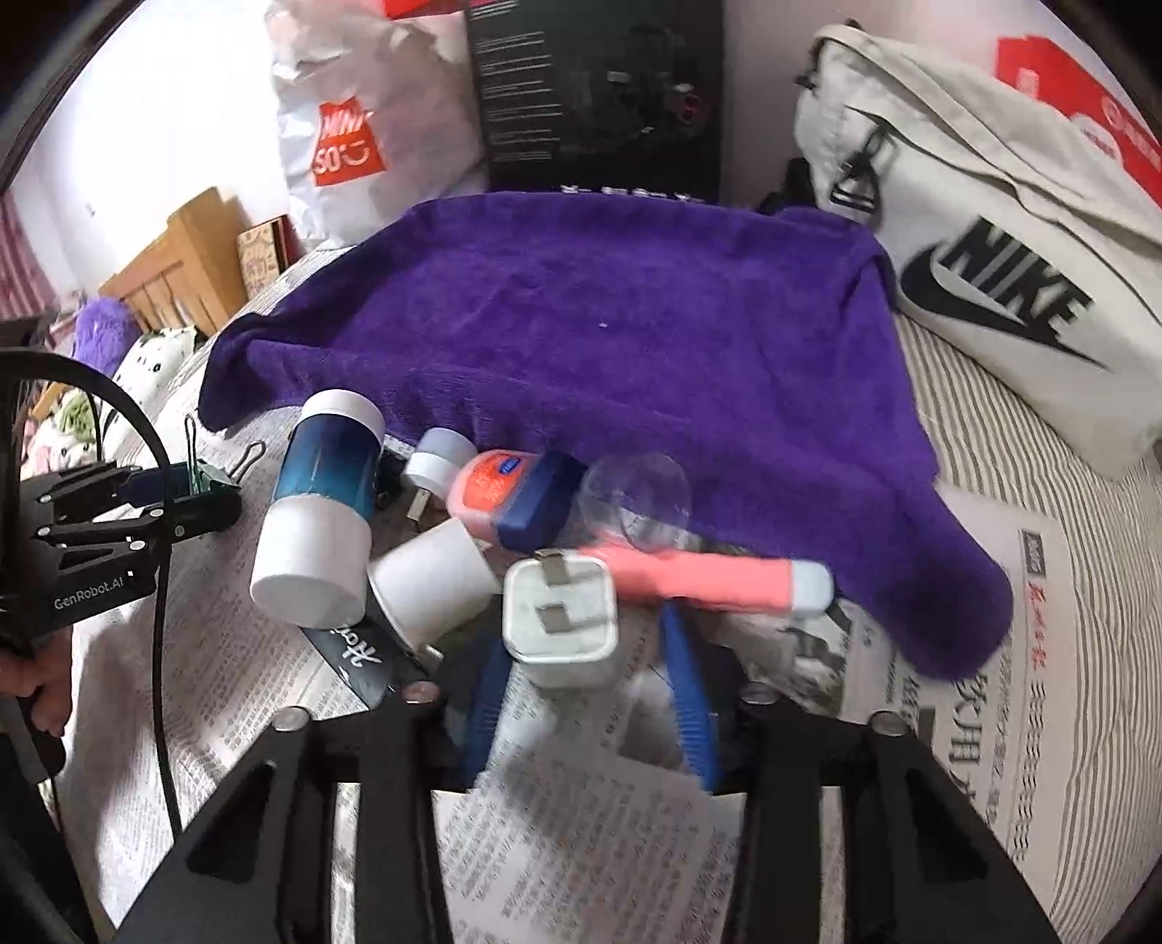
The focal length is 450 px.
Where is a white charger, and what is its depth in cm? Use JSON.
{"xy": [558, 597], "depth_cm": 10.5}
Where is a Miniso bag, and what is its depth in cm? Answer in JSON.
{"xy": [413, 142], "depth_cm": 26.9}
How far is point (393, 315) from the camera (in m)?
0.241
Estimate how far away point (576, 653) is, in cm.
9.8
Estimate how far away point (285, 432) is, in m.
0.193
